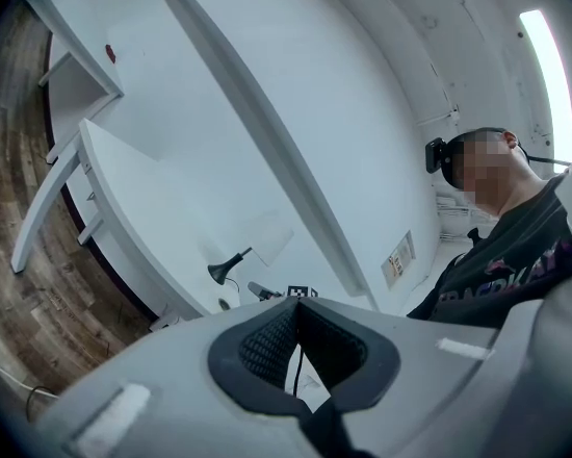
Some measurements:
Prompt: For this photo, is pixel (x=440, y=259) or pixel (x=189, y=99) closer to the camera?
Response: pixel (x=189, y=99)

Prompt: i need the depth for pixel (x=393, y=124)
Response: approximately 43.6 in

Prompt: Along the viewing direction, how far away is pixel (x=171, y=198)?
Response: approximately 25.8 in

